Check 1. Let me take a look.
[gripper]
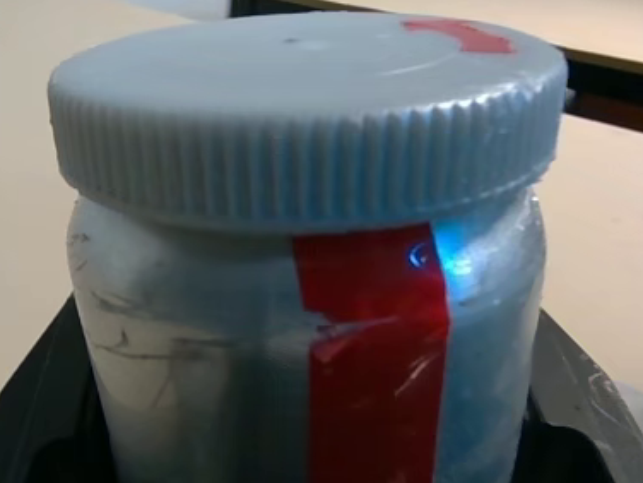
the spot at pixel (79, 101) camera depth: 6.4 cm.
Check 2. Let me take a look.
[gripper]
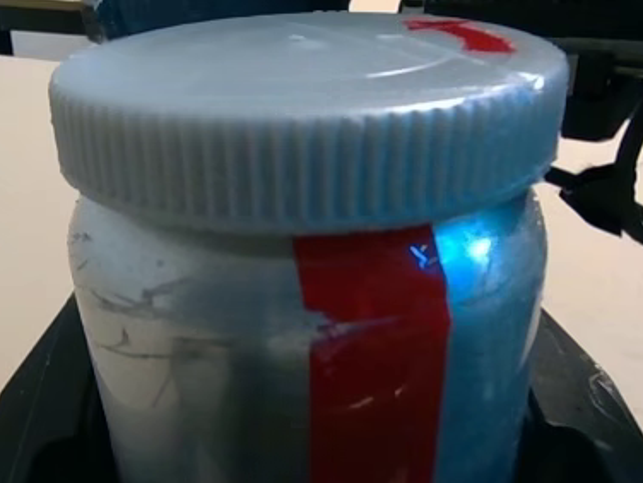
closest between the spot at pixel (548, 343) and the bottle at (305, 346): The bottle at (305, 346).
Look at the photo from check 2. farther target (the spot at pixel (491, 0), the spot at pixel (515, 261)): The spot at pixel (491, 0).
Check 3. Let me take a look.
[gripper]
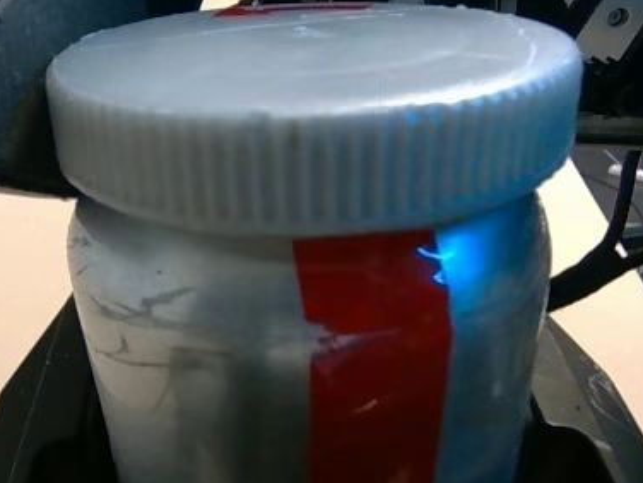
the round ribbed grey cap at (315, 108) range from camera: 5.8 cm.
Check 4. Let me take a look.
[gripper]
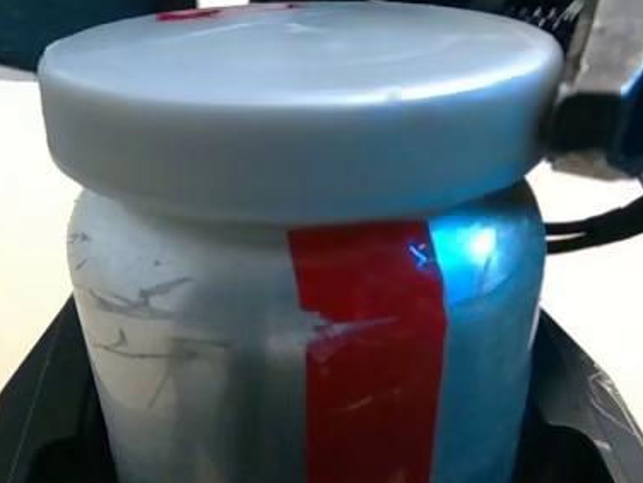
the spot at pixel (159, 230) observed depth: 7.7 cm.
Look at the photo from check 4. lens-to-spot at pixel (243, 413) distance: 7.8 cm.
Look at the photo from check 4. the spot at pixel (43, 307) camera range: 32.7 cm.
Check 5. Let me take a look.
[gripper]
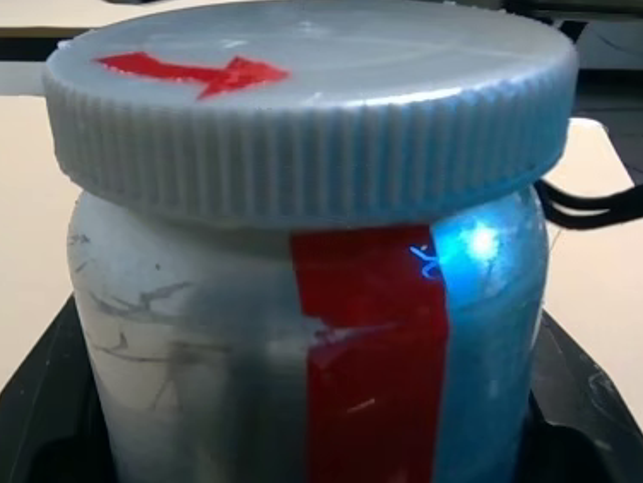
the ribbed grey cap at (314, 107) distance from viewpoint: 5.9 cm.
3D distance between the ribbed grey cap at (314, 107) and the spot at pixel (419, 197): 1.3 cm.
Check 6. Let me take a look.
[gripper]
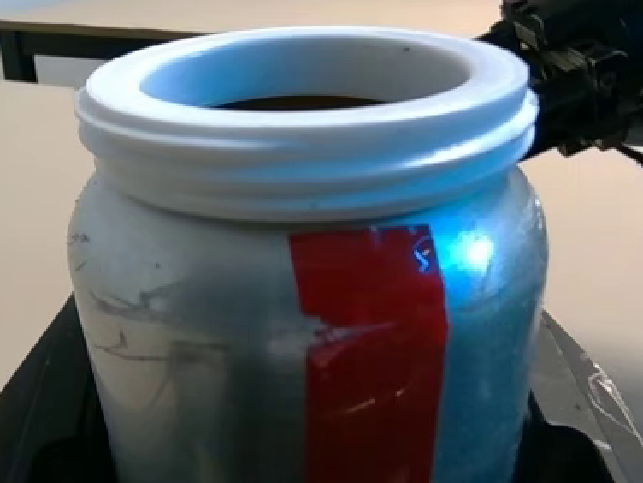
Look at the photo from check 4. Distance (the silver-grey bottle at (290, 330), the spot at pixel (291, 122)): 2.3 cm.
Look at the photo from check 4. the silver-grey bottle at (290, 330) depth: 7.5 cm.
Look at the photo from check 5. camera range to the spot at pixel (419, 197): 6.4 cm.
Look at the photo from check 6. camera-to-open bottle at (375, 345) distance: 6.5 cm.
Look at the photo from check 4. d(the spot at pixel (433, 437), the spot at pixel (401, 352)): 1.4 cm.
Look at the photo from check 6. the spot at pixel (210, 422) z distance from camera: 6.8 cm.
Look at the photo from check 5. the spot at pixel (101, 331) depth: 7.5 cm.
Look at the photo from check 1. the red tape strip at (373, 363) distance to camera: 6.7 cm.
